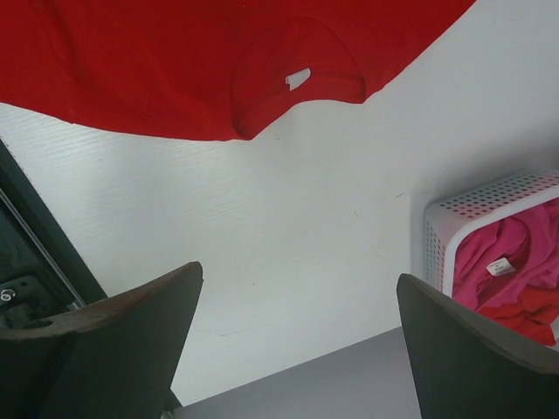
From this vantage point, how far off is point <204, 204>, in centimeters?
about 41.1 cm

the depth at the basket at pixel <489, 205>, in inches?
about 15.8 in

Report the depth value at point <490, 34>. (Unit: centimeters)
about 39.8 cm

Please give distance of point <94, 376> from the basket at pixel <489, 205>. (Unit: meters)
about 0.441 m

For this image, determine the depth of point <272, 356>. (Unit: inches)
about 23.5 in

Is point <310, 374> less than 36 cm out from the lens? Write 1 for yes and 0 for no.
0

